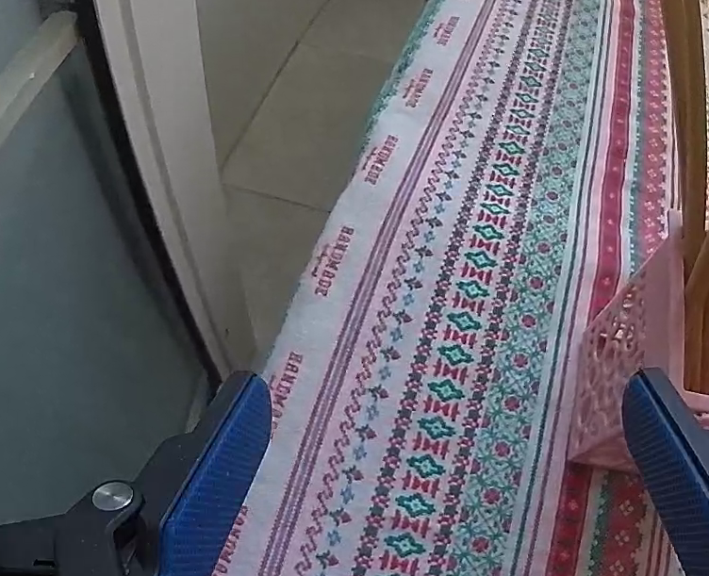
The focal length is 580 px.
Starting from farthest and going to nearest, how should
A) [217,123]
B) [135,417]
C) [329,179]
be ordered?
[329,179]
[217,123]
[135,417]

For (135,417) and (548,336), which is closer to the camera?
(548,336)

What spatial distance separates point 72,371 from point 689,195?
0.991ft

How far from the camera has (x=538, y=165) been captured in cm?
33.4

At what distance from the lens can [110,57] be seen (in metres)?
0.203

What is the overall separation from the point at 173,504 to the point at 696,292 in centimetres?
17.4

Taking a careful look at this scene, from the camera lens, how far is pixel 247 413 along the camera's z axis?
10.7 cm

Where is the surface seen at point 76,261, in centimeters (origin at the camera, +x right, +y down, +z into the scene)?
(-14.0, -1.0, 26.8)

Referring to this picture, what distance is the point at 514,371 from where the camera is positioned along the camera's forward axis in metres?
0.264

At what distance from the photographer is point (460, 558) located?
0.223 metres

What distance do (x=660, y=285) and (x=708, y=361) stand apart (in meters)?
0.040

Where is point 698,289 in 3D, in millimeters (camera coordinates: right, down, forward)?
(116, 3, 174)

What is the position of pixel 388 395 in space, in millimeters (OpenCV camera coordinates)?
(15, 48, 256)

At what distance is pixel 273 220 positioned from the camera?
2.317ft

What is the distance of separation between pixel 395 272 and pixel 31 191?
17.4 cm

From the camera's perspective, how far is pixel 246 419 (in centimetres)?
10.6

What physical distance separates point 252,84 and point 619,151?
20.72 inches

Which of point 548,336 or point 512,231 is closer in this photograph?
point 548,336

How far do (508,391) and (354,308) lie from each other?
0.269ft

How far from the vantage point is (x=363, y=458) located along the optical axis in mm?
242

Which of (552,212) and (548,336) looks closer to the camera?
(548,336)

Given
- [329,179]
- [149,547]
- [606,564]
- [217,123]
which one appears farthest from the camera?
[329,179]

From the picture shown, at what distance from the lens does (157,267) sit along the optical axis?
13.21 inches
